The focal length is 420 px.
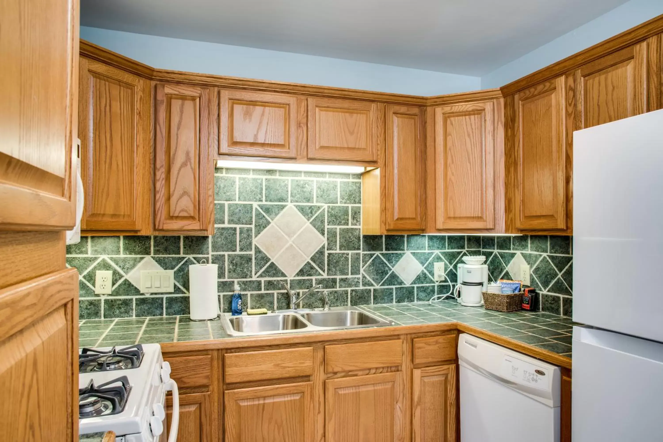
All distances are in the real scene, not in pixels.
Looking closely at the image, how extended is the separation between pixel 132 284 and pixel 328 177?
1.33 meters

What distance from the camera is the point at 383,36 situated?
2479 millimetres

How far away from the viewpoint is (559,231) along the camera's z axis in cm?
212

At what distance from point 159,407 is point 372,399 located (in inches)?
48.5

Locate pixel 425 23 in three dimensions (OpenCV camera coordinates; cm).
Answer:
(52, -109, 233)

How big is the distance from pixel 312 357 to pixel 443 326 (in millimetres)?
747

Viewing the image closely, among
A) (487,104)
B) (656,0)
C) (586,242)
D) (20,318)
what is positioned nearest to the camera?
(20,318)

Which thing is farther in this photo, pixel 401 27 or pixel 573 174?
pixel 401 27

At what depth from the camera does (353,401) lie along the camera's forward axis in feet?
7.15

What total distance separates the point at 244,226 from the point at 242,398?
3.30 feet

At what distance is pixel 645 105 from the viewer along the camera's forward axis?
1.71 metres

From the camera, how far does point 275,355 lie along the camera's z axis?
205cm

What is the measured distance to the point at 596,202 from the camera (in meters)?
1.46

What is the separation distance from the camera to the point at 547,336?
200 cm

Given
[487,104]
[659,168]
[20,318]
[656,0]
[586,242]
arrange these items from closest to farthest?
[20,318] → [659,168] → [586,242] → [656,0] → [487,104]

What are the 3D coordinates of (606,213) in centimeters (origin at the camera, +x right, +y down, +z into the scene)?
(92, -2, 142)

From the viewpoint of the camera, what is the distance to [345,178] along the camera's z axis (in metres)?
2.81

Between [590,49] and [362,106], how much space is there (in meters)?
1.16

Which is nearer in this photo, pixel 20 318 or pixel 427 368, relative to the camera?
pixel 20 318

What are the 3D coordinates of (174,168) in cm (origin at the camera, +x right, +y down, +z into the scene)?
(-82, -28, 222)

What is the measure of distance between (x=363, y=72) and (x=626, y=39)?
1508 millimetres

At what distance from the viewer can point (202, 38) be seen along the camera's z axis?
8.20 ft

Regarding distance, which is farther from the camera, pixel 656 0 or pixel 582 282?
pixel 656 0
